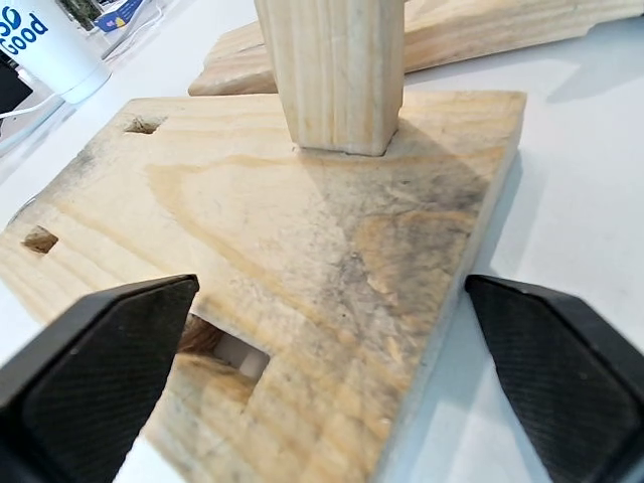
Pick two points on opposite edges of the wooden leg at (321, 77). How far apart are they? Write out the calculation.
Actual size ≈ 4.2 cm
Endpoints: (276, 77), (403, 77)
Size in the image = 403 − 276 = 127 px
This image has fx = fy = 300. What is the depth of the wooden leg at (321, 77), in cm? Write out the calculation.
Distance from the camera = focal length × actual size / size in the image = 300 × 4.2 / 127 = 9.9 cm
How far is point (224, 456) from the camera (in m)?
0.081
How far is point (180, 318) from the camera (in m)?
0.088
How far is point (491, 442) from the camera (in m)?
0.081
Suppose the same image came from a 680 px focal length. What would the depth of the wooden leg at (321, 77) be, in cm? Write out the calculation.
Distance from the camera = focal length × actual size / size in the image = 680 × 4.2 / 127 = 22.5 cm
